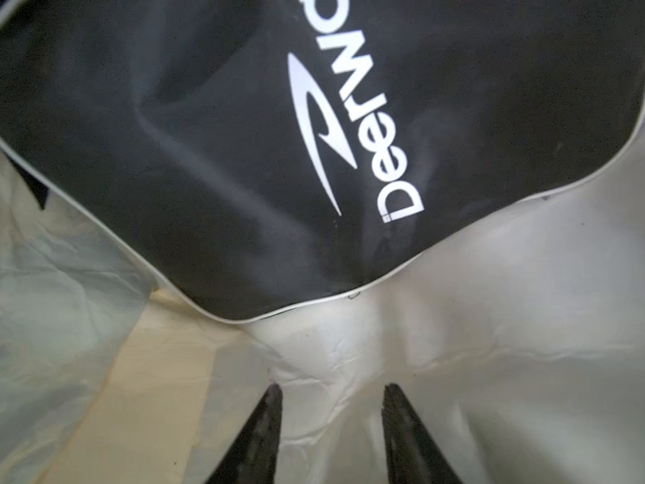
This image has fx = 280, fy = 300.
Input: Does the TCP fall short of the black Deerway case seen at <241, 151> after 10 centimeters along its heading?
Output: no
Input: Quick one: is the black Deerway case seen at <241, 151> leftward of the tool tip?
Output: yes
Input: Using the camera on my hand, how far up or down is the black Deerway case seen at <241, 151> from where I point in centimeters?
Output: up: 6 centimeters
